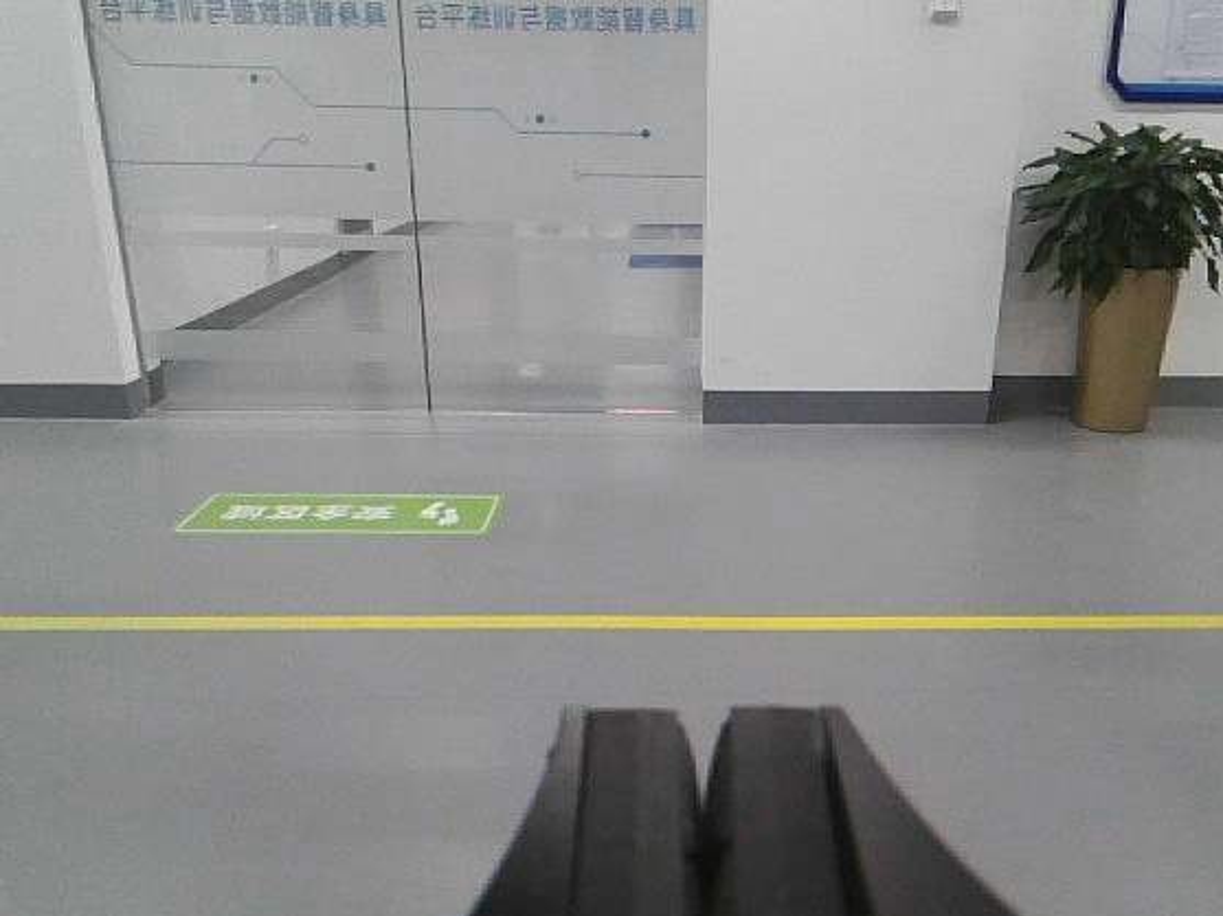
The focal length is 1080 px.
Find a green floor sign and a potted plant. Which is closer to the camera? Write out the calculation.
Green floor sign: pixel (341, 510), depth: about 273.9 cm
Potted plant: pixel (1129, 266), depth: about 329.9 cm
Comparison: 273.9 < 329.9
Closer: green floor sign
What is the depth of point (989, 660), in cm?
206.1
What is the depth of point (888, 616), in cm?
223.3
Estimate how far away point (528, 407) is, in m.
3.537
